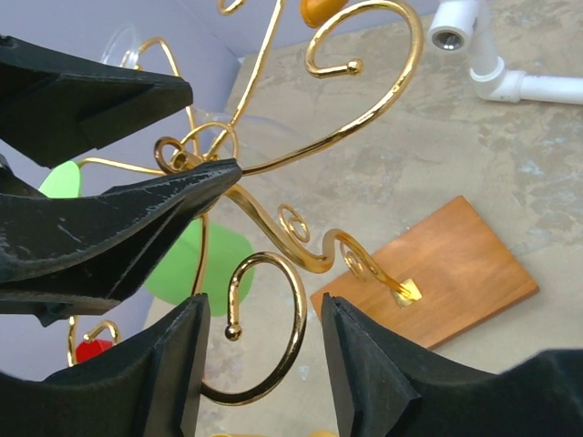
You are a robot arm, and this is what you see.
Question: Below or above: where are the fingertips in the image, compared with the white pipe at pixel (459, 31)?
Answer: below

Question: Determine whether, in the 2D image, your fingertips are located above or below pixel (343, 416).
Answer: above

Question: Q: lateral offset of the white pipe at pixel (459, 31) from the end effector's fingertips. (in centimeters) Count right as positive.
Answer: 16.8

